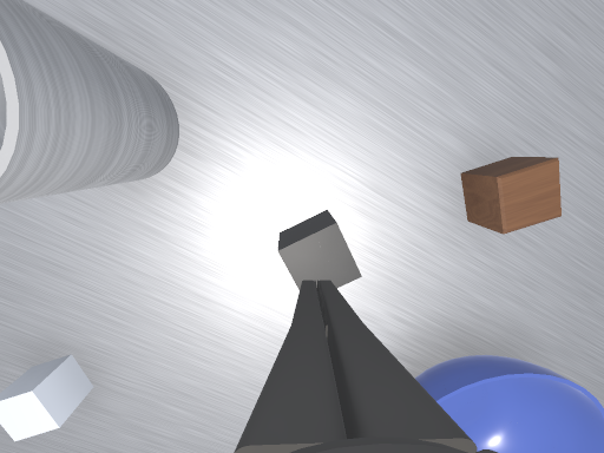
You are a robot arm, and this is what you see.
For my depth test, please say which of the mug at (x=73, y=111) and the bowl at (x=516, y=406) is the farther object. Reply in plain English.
The bowl is the farther one.

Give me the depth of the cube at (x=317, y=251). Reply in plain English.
0.160 m from the camera.

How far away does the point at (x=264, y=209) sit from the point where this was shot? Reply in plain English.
0.191 m, roughly.

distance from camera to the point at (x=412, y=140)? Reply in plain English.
0.184 m from the camera.

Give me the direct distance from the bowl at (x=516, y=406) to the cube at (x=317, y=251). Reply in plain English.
~0.243 m

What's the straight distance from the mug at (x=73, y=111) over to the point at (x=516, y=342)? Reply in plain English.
Roughly 0.330 m in a straight line.

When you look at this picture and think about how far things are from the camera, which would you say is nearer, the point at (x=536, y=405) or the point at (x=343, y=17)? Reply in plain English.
That's the point at (x=343, y=17).

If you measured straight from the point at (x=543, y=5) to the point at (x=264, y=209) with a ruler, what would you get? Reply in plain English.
That's roughly 0.219 m.

